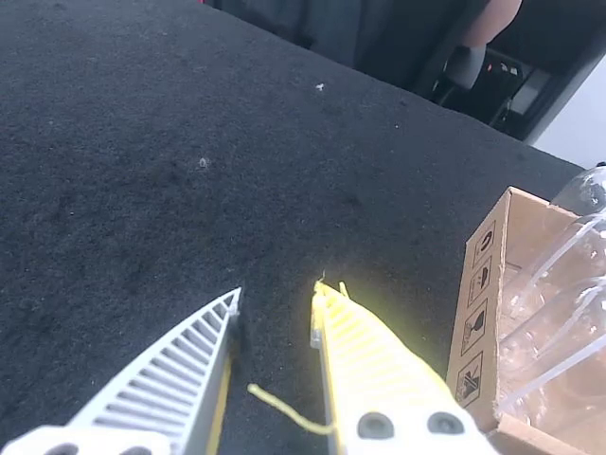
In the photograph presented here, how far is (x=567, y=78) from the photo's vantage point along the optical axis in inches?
62.24

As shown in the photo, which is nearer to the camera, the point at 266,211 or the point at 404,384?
the point at 404,384

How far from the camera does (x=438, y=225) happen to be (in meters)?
0.313

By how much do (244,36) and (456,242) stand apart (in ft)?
1.006

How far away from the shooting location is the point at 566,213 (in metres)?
0.236

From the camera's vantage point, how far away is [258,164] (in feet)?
1.038

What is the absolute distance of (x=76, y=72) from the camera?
34.9 cm

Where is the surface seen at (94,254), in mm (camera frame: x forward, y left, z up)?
(234, 107, -18)

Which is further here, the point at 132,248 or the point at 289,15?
the point at 289,15

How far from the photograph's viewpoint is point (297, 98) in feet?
1.283

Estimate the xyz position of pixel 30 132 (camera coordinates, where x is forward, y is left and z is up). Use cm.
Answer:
(29.0, 17.5, 6.0)

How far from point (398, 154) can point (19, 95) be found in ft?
0.964

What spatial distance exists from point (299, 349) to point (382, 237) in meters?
0.105

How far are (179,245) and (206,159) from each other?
0.270 feet

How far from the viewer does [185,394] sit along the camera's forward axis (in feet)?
0.294

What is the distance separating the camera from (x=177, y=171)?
0.293m

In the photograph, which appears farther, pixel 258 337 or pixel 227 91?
pixel 227 91

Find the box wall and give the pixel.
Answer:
(485,312)
